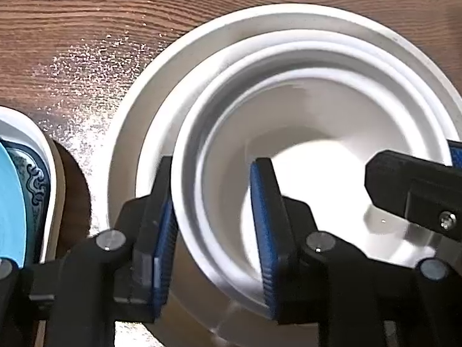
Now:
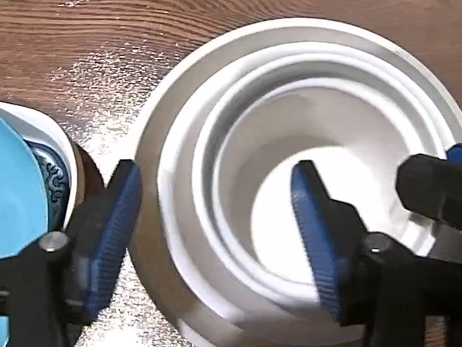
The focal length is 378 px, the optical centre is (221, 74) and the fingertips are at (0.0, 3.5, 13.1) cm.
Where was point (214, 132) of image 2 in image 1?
[197, 126]
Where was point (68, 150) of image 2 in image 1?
[47, 150]
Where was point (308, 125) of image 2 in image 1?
[301, 118]
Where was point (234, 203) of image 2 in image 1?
[222, 200]
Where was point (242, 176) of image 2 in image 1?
[231, 172]
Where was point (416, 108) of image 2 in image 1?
[415, 98]
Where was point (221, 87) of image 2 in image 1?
[205, 79]
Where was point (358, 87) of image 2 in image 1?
[353, 77]
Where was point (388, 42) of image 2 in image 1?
[384, 28]
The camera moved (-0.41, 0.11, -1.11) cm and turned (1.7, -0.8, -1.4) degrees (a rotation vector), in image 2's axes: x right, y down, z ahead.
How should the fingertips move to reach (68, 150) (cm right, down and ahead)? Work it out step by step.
In image 1: (47, 150)
Lens distortion: too large to triangulate
Depth by eye ≈ 15.9 cm
Right of the camera ≈ -6.9 cm
Down from the camera ≈ 3.4 cm
From the fingertips = (right, down, depth) - fingertips = (-6.9, 3.4, 15.9) - (0.0, 3.5, 13.1) = (-6.9, -0.1, 2.8) cm
Would the fingertips close on that exact spot? no
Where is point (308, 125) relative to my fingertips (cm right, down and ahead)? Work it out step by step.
In image 1: (301, 118)
Lens distortion: small
Corrected for the turn = (301, 118) rotated by (-1.7, 0.8, 1.4) degrees = (306, 132)
Shift in y = 132 - 125 = 7 px, too small to triangulate
Depth by eye ≈ 14.7 cm
Right of the camera = (x - centre x) * depth / focal length = (308 - 221) * 14.7 / 378 = 3.4 cm
Down from the camera = (y - centre y) * depth / focal length = (125 - 74) * 14.7 / 378 = 2.0 cm
From the fingertips = (right, down, depth) - fingertips = (3.4, 2.0, 14.7) - (0.0, 3.5, 13.1) = (3.4, -1.5, 1.6) cm
Would the fingertips close on that exact spot? no
